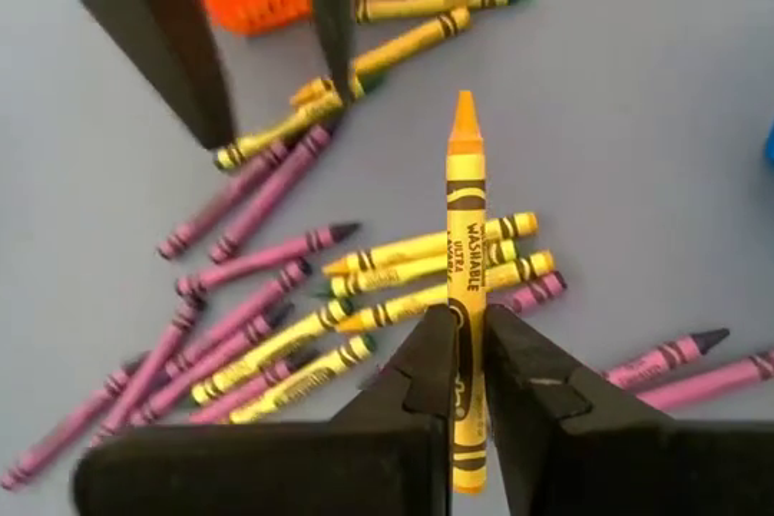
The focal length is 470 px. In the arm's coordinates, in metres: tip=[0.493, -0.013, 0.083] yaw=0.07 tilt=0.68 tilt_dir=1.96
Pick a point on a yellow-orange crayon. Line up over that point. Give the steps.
Yellow-orange crayon: pixel (515, 227)
Where the gripper would land: (499, 357)
Gap right in the image ≈ 0.010 m
Gap up in the image ≈ 0.050 m
Image right, in the arm's axes = (cos(yaw), sin(yaw)) = (cos(0.07), sin(0.07)) = (0.998, 0.070)
Image up, in the arm's axes = (-sin(yaw), cos(yaw)) = (-0.070, 0.998)
Move = gap right × image right + gap up × image up = 0.010 × (0.998, 0.070) + 0.050 × (-0.070, 0.998) = (0.006, 0.051) m
New position = tip + move = (0.493, -0.013) + (0.006, 0.051) = (0.499, 0.038) m
Length of the move = √(0.006² + 0.051²) = 0.051 m
Already lined up (within 0.02 m)? 0.051 ≥ 0.02, so no
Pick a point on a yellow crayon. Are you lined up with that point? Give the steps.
Yellow crayon: pixel (320, 321)
Where the gripper would land: (499, 357)
Gap right in the image ≈ -0.073 m
Gap up in the image ≈ 0.015 m
Image right, in the arm's axes = (cos(yaw), sin(yaw)) = (cos(0.07), sin(0.07)) = (0.998, 0.070)
Image up, in the arm's axes = (-sin(yaw), cos(yaw)) = (-0.070, 0.998)
Move = gap right × image right + gap up × image up = -0.073 × (0.998, 0.070) + 0.015 × (-0.070, 0.998) = (-0.074, 0.010) m
New position = tip + move = (0.493, -0.013) + (-0.074, 0.010) = (0.419, -0.003) m
Length of the move = √((-0.074)² + 0.010²) = 0.075 m
Lined up (within 0.02 m)? 0.075 ≥ 0.02, so no
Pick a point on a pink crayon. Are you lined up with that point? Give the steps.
Pink crayon: pixel (192, 285)
Where the gripper would land: (499, 357)
Gap right in the image ≈ -0.137 m
Gap up in the image ≈ 0.034 m
Image right, in the arm's axes = (cos(yaw), sin(yaw)) = (cos(0.07), sin(0.07)) = (0.998, 0.070)
Image up, in the arm's axes = (-sin(yaw), cos(yaw)) = (-0.070, 0.998)
Move = gap right × image right + gap up × image up = -0.137 × (0.998, 0.070) + 0.034 × (-0.070, 0.998) = (-0.139, 0.024) m
New position = tip + move = (0.493, -0.013) + (-0.139, 0.024) = (0.354, 0.011) m
Length of the move = √((-0.139)² + 0.024²) = 0.141 m
Lined up (within 0.02 m)? 0.141 ≥ 0.02, so no
